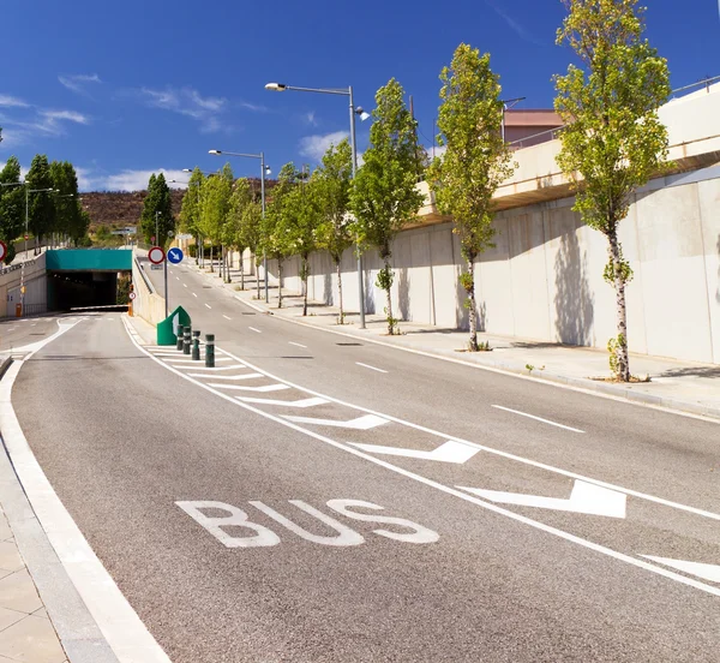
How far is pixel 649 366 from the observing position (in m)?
15.9

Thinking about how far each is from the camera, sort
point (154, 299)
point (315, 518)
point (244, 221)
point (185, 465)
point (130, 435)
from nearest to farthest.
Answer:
point (315, 518), point (185, 465), point (130, 435), point (154, 299), point (244, 221)

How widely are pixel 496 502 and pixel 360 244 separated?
69.7 feet

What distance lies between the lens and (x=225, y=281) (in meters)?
65.9

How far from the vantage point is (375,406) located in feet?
37.8

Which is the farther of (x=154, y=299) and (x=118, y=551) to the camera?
(x=154, y=299)

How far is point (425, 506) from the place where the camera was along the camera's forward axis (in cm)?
611

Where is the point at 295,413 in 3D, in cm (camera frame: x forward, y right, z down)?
(1075, -110, 140)

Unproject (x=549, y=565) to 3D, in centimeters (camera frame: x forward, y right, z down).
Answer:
(474, 142, 176)

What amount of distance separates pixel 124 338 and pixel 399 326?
12.5 metres

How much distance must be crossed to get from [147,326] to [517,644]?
105 feet

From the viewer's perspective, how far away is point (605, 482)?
695 cm

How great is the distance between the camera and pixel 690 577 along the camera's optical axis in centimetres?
452

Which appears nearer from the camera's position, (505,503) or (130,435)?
(505,503)

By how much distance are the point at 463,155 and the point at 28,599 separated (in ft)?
60.2

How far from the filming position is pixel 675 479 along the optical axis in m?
7.06

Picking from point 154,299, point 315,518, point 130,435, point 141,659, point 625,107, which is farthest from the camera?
point 154,299

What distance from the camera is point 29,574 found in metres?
4.37

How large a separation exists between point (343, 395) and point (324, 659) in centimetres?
924

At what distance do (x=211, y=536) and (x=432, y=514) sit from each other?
2004 millimetres

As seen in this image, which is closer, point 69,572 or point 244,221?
point 69,572

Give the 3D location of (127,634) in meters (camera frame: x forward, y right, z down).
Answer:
(3.69, -1.36, 1.78)

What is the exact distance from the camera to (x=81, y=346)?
2400 cm
